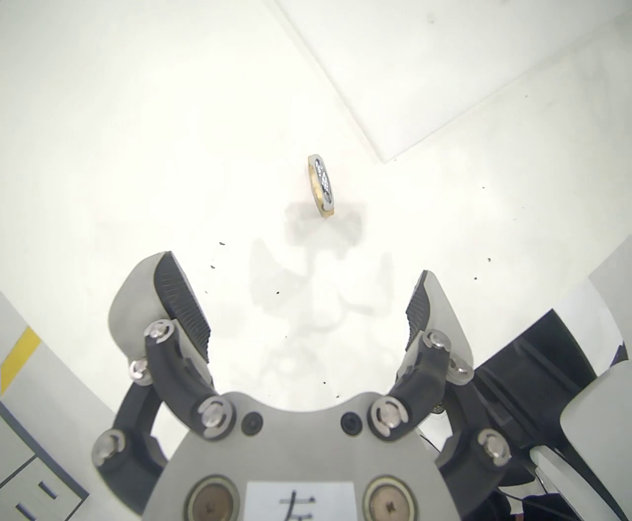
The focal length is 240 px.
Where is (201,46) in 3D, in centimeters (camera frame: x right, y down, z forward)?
(-8.5, -17.3, 17.9)

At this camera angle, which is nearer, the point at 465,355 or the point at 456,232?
the point at 465,355

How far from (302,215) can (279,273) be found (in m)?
0.055

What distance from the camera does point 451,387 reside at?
81mm

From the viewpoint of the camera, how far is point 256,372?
233mm

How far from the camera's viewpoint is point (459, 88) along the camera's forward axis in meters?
0.183

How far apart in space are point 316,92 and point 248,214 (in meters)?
0.113

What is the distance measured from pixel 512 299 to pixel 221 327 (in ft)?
0.919

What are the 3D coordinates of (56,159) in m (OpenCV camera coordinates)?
(-0.227, -0.092, 0.196)

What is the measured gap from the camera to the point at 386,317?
22.2cm

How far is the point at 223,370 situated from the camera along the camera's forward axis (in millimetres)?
232

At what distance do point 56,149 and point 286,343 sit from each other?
0.903 ft

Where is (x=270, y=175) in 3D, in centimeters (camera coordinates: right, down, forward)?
(-3.1, -7.2, 19.8)

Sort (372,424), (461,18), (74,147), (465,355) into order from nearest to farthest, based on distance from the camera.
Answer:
(372,424) < (465,355) < (461,18) < (74,147)

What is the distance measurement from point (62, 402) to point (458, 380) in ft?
1.266

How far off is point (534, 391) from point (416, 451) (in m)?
0.795

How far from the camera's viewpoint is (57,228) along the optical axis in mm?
207

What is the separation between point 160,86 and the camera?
0.607ft

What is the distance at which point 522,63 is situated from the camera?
17.8cm

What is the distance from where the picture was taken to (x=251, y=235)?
0.681 feet

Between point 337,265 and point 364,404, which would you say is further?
point 337,265

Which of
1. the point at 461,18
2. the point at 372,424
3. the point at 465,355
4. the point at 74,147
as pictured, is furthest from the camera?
the point at 74,147

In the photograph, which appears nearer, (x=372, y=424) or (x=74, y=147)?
(x=372, y=424)
